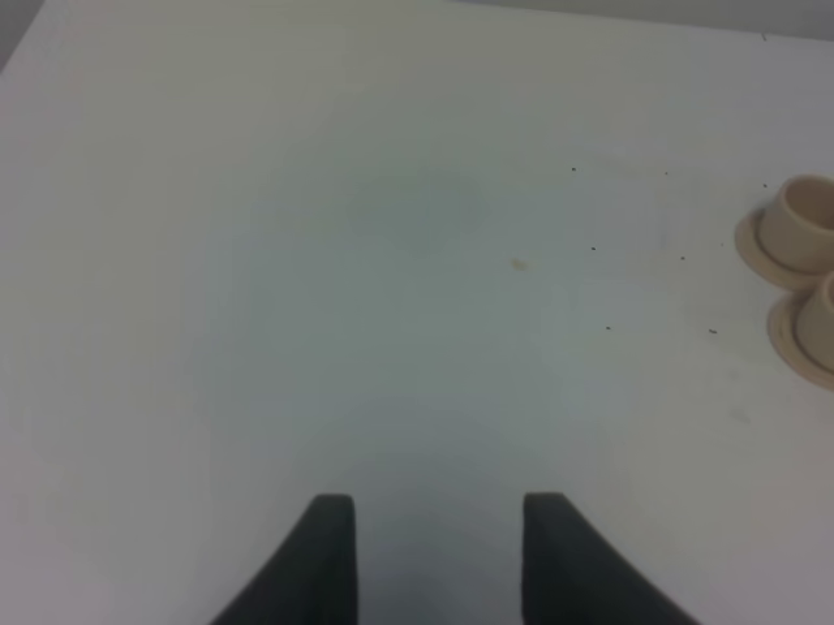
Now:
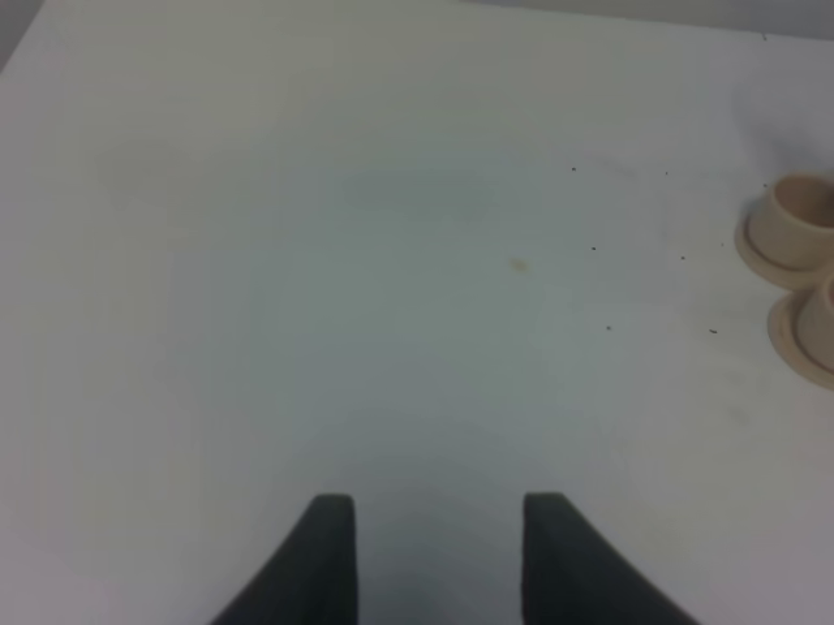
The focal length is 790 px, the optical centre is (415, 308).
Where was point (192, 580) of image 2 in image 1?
[192, 580]
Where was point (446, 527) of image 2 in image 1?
[446, 528]
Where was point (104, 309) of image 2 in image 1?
[106, 310]
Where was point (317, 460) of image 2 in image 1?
[317, 461]
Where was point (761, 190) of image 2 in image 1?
[761, 191]
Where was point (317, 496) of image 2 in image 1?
[317, 496]
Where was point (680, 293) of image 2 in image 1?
[680, 294]
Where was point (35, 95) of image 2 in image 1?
[37, 97]
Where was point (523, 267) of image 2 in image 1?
[523, 268]
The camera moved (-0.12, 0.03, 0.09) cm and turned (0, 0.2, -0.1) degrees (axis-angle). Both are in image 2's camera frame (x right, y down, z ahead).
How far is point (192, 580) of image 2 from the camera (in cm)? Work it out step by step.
Same point in image 1: (192, 580)
Lens distortion: small
Corrected for the turn = (192, 580) rotated by (0, -0.2, 0.1) degrees = (189, 580)
Disparity in x = 189 − 192 = -3 px, too small to triangulate
Depth ≈ 26.7 cm
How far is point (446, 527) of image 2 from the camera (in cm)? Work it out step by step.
Same point in image 1: (446, 528)
Lens distortion: small
Corrected for the turn = (446, 528) rotated by (0, -0.2, 0.1) degrees = (443, 528)
Disparity in x = 443 − 446 = -3 px, too small to triangulate
Depth ≈ 28.2 cm
